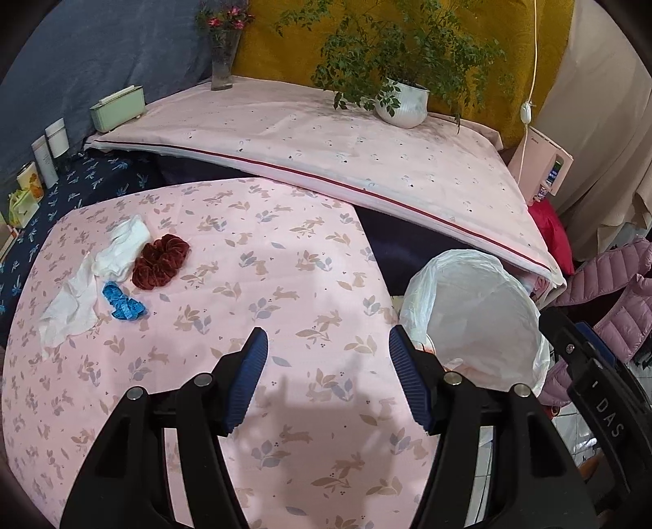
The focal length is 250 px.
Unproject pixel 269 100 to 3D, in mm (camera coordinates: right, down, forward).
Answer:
(-184, -531, 672)

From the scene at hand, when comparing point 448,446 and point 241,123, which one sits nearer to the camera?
point 448,446

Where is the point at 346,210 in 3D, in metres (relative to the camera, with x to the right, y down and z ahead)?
(0.032, -0.087, 0.398)

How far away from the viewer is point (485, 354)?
1.247ft

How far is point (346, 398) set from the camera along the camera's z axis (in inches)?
8.45

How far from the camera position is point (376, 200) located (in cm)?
38.8

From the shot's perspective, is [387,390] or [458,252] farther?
[458,252]

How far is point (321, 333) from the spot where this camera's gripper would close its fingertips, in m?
0.13

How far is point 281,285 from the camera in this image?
0.948ft

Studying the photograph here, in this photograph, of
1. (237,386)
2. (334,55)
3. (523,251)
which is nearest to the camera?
(237,386)

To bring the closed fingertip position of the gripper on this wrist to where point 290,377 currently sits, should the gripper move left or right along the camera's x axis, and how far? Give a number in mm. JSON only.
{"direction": "left", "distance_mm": 35}

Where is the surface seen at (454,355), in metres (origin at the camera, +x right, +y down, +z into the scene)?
(0.260, 0.186, 0.442)

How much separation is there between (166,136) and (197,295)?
0.44 m

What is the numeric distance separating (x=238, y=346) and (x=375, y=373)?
141 millimetres

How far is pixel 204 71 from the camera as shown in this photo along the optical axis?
32.18 inches

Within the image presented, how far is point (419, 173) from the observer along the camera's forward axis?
1.470 ft

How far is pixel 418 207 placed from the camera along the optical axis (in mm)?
378

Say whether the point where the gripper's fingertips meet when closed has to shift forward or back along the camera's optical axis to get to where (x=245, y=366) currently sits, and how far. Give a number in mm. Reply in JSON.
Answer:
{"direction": "back", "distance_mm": 43}

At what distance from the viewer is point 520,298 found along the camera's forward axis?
31.2 cm

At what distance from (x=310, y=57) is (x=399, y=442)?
3.807 feet

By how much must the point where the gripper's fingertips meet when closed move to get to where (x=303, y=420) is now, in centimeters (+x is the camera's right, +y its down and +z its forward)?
(-2.1, 10.9, 6.7)

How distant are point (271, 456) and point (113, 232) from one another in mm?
374

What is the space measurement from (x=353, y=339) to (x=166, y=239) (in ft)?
0.87

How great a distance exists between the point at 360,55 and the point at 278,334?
62.0 cm

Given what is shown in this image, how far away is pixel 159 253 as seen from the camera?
0.894 feet

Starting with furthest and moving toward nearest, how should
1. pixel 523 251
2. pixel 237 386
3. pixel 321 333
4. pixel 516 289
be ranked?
pixel 523 251
pixel 516 289
pixel 321 333
pixel 237 386
